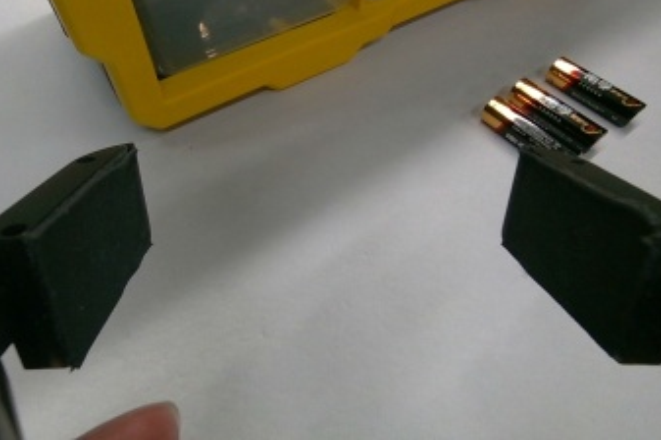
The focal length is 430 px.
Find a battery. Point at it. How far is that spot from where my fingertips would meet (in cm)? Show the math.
Where the fingertips would meet: pixel (320, 185), depth ≈ 10.8 cm
Battery: pixel (583, 85), depth ≈ 22.8 cm
Forward = object depth − fingertip depth = 22.8 − 10.8 = 12.0 cm
Right of the fingertips ≈ 14.7 cm
Down from the fingertips ≈ -5.9 cm
Straight-line distance = √(forward² + right² + down²) = √(12.0² + 14.7² + (-5.9)²) = 19.9 cm
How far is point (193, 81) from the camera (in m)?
0.201
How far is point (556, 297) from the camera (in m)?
0.086
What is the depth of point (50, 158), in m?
0.205
